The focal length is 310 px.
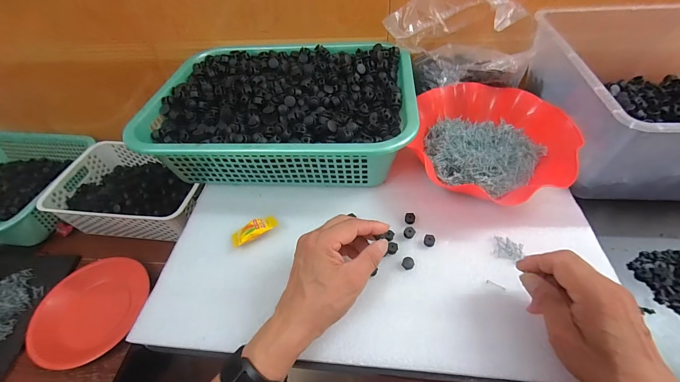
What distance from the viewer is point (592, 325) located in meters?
0.233

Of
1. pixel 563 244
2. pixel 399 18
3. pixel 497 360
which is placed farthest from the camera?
pixel 399 18

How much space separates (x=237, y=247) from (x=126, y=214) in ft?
1.270

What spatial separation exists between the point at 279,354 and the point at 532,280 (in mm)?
241

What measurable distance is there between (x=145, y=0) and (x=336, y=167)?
0.472 meters

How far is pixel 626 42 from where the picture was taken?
0.544 metres

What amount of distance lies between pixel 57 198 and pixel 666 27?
1193 millimetres

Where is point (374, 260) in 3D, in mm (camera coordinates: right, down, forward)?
(34, 70, 310)

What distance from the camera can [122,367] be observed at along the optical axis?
0.529 meters

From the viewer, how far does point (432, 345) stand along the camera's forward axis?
12.02 inches

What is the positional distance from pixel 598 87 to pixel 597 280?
0.230 m

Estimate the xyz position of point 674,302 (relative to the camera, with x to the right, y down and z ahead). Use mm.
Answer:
(351, 117, 322)

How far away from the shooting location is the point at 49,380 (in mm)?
488

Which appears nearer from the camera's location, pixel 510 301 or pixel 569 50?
pixel 510 301

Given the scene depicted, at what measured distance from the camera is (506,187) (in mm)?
396

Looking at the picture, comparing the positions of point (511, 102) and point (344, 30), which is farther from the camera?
point (344, 30)

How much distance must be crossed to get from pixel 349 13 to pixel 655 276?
55.2 cm

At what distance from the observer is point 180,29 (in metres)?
0.576

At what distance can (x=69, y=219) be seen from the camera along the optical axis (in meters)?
0.649

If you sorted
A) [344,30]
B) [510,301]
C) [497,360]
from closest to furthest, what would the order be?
[497,360] → [510,301] → [344,30]

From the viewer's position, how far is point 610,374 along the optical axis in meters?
0.226

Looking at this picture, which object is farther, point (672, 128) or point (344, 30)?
point (344, 30)

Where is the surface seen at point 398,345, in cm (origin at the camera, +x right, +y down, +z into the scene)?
(5.9, 15.6, 30.8)
